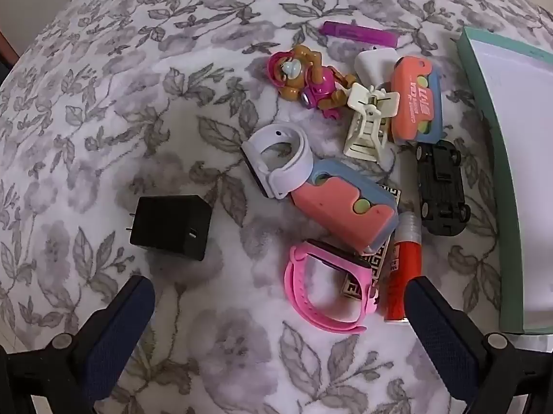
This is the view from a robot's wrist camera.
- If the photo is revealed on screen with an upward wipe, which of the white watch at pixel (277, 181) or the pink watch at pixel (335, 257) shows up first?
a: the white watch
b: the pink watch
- b
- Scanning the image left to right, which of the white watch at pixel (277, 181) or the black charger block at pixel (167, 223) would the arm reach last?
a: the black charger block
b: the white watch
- b
